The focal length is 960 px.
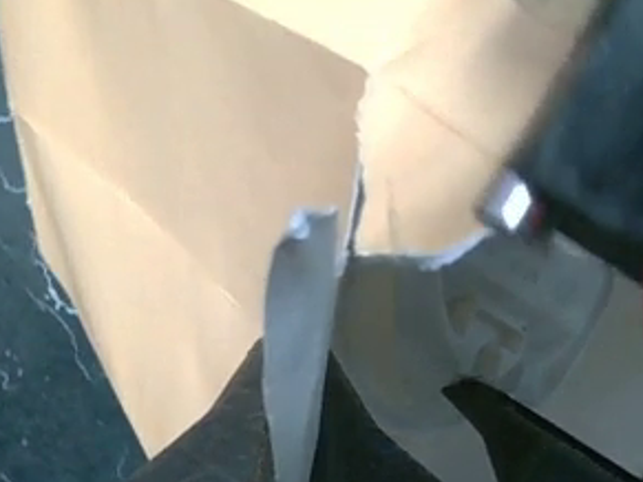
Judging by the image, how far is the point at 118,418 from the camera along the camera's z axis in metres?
0.403

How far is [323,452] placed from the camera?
0.321 feet

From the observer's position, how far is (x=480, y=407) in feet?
0.583

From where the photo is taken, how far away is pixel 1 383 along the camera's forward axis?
0.397 meters

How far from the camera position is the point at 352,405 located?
112 millimetres
